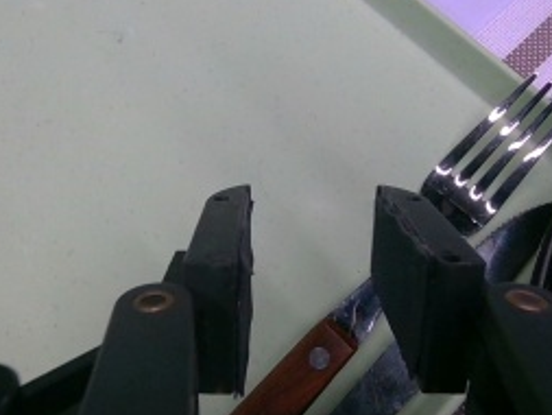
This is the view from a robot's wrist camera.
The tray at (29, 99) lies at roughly 16.9 centimeters from the camera.
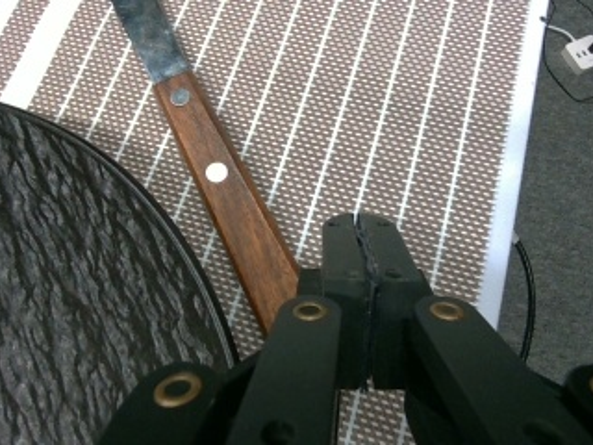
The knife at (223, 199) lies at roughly 11.2 centimeters from the camera.
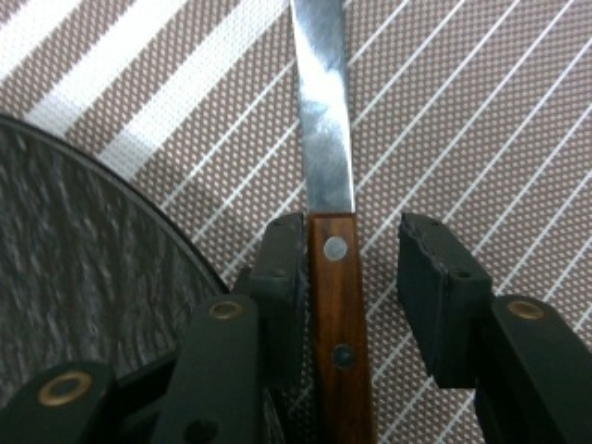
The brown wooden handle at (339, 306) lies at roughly 8.6 centimeters from the camera.
